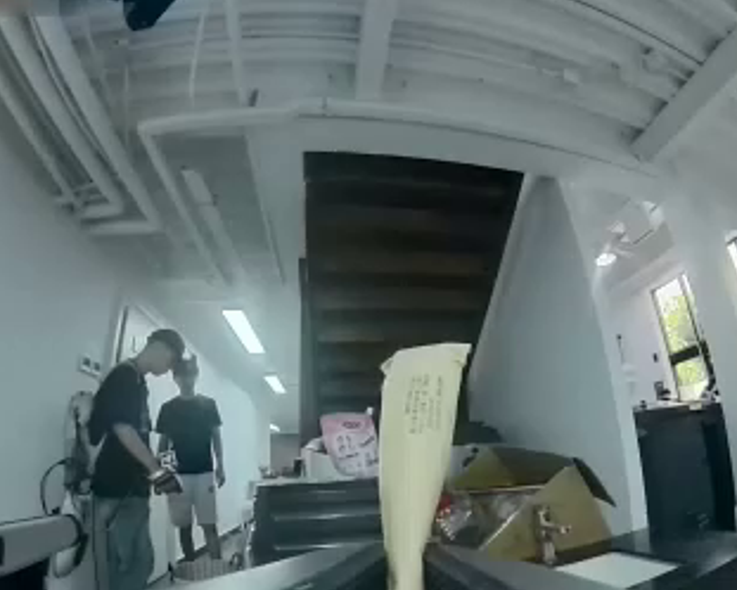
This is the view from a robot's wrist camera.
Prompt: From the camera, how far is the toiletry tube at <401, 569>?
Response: ~0.3 ft

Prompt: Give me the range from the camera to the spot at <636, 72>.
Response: ~5.0 ft

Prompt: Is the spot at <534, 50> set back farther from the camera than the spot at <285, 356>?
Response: No

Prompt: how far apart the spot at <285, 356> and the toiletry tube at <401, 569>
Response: ~15.7 ft

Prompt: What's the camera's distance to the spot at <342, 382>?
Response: ~9.8 ft

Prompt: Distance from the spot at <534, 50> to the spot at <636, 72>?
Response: ~2.0 ft

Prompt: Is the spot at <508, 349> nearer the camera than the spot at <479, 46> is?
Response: No

